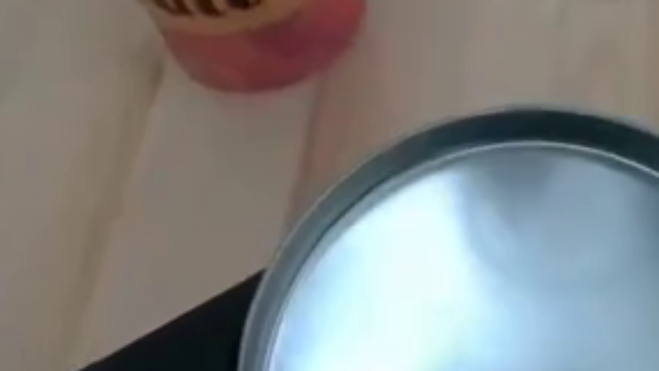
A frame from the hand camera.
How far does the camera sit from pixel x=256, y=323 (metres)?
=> It's about 0.085m away.
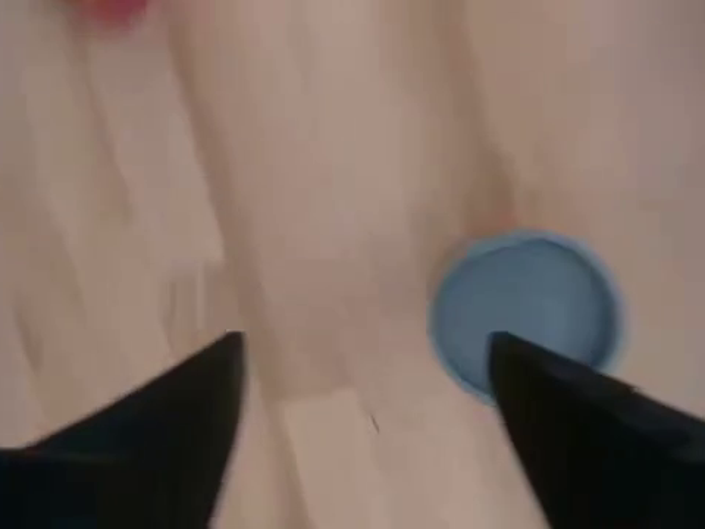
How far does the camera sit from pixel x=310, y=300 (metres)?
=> It's about 0.240m away.
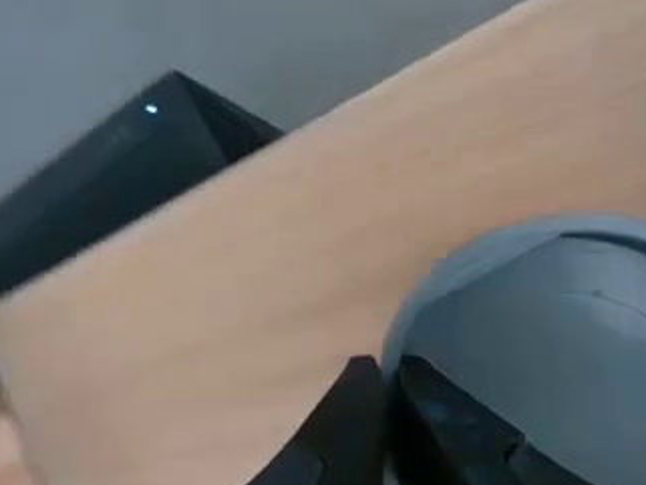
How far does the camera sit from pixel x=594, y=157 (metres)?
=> It's about 0.154m away.
